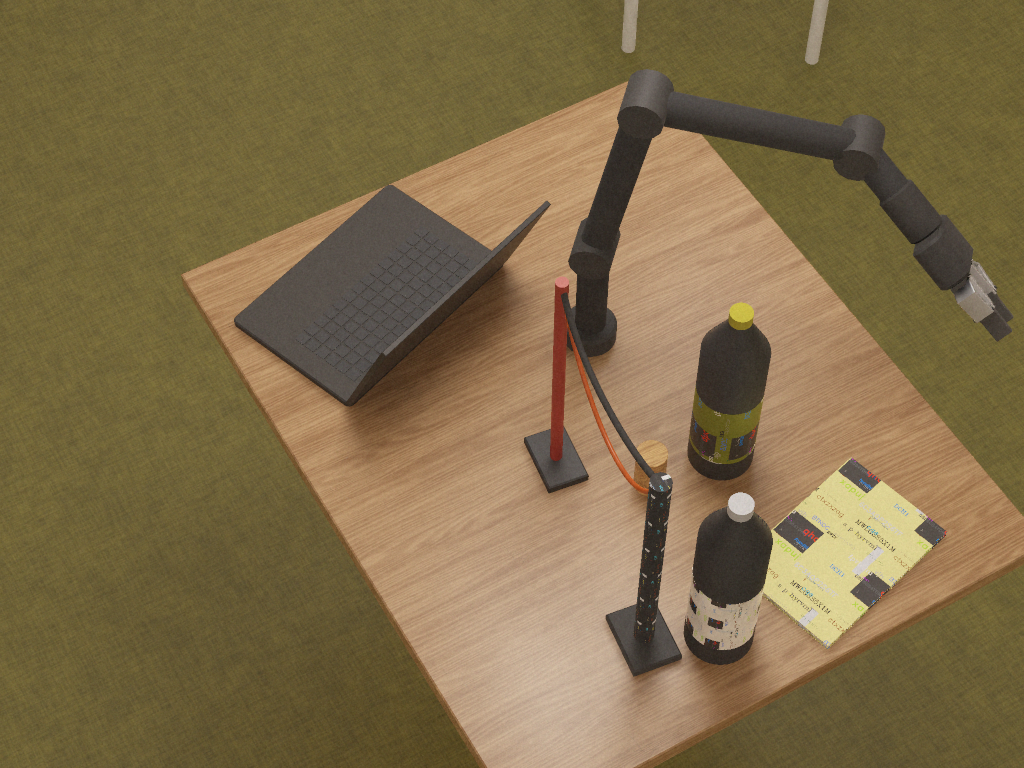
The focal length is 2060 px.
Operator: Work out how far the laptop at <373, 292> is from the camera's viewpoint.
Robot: 2.88 m
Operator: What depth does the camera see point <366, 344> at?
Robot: 2.83 m
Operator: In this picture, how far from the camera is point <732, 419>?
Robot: 2.60 m
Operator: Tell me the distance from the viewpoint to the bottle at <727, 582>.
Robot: 2.40 m
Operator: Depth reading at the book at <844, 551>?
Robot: 2.65 m
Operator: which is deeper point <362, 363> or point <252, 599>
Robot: point <252, 599>
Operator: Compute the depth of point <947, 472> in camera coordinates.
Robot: 2.73 m
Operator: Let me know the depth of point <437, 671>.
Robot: 2.56 m
